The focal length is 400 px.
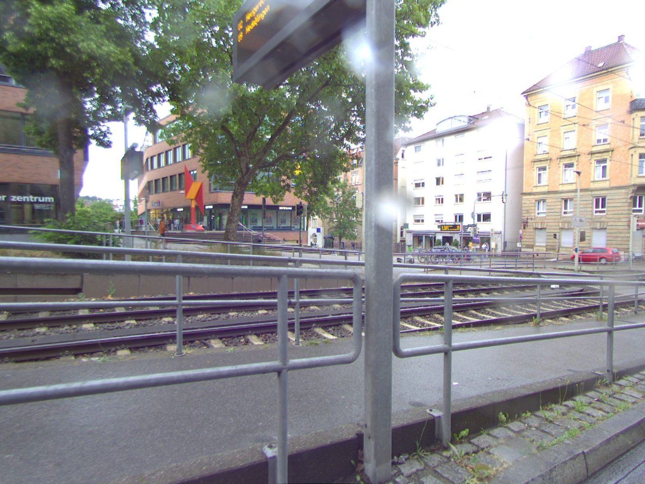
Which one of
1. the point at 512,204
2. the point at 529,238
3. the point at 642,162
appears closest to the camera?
the point at 642,162

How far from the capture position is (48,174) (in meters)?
22.8

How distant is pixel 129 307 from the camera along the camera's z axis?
8.43 m

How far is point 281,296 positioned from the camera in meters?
10.5

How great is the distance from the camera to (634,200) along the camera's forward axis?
41.0 m

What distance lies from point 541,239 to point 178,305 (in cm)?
4966

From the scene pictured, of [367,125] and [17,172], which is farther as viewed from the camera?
[17,172]

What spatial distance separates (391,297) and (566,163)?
49.9 metres

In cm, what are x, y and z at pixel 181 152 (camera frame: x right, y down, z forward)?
(-1701, -1035, 4797)

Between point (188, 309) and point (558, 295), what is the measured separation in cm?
1128

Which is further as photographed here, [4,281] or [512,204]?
[512,204]

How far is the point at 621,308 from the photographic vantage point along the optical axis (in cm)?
1058

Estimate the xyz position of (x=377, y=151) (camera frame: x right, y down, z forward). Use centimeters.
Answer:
(29, -46, 209)

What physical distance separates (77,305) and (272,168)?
59.8ft

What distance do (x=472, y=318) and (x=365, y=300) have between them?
3036mm

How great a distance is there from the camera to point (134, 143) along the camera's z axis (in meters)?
9.82

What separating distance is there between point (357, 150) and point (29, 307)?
8417 millimetres

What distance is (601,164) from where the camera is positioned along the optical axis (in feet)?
142

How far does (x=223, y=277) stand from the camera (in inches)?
432

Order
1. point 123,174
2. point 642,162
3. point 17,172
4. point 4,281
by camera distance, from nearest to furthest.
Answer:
point 4,281
point 123,174
point 17,172
point 642,162

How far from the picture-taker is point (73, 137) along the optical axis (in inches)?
661

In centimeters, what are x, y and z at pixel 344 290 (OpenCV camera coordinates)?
(64, 140, 1189)
